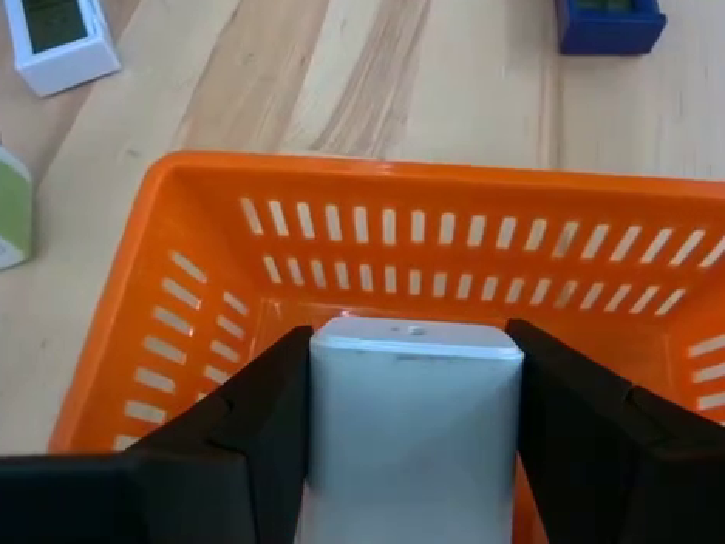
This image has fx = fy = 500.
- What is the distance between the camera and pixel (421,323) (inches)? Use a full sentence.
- The camera is separated from pixel (421,323) by 3.9 in.
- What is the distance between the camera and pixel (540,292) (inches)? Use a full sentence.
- The camera is separated from pixel (540,292) by 5.4 in.
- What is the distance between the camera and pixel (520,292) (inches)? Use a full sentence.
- The camera is separated from pixel (520,292) by 5.5 in.
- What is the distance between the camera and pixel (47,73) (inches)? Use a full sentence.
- The camera is separated from pixel (47,73) by 7.9 in.
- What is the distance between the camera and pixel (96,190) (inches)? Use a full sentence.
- The camera is separated from pixel (96,190) by 7.3 in.
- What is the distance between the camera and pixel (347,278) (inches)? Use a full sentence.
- The camera is separated from pixel (347,278) by 5.7 in.
